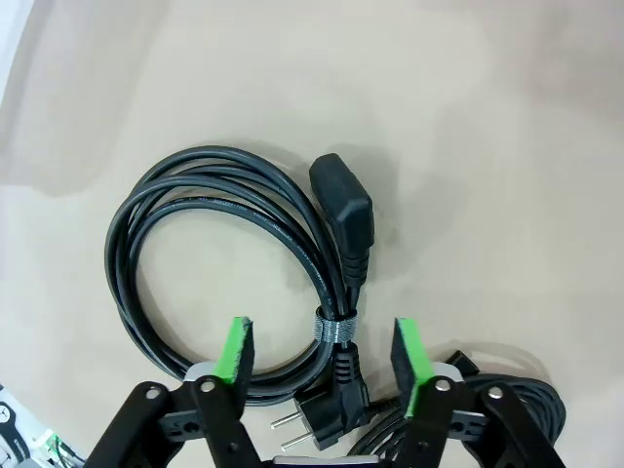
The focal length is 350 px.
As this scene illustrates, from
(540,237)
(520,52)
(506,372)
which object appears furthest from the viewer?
(506,372)

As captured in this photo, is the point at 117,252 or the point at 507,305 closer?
the point at 507,305

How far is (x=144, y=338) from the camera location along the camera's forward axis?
0.199 m

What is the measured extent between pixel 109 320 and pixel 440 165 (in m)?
0.230

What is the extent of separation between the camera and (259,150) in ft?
0.545

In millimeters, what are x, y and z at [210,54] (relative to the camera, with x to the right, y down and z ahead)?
(-53, -96, 156)

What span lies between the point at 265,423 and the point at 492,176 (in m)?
0.203

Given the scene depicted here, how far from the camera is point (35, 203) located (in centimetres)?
20.3

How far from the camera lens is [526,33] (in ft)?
0.415

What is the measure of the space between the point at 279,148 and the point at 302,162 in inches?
0.52

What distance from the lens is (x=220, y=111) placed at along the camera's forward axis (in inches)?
6.44

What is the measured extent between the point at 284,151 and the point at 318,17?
0.069m

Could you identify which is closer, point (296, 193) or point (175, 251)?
point (296, 193)

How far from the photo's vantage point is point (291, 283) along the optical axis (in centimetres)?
18.2

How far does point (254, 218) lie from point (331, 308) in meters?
0.056

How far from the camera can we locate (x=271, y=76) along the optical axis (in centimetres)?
15.5

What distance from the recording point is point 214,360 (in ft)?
0.674

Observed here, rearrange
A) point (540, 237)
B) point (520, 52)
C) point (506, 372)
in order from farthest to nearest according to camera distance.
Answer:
point (506, 372) → point (540, 237) → point (520, 52)

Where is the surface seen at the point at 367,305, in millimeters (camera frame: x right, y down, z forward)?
(28, 33, 178)

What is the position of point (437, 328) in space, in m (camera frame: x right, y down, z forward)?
(0.065, 0.046, 0.175)

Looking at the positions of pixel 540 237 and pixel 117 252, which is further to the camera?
pixel 117 252

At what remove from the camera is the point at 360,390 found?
17.6cm

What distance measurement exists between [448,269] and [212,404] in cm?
12.6
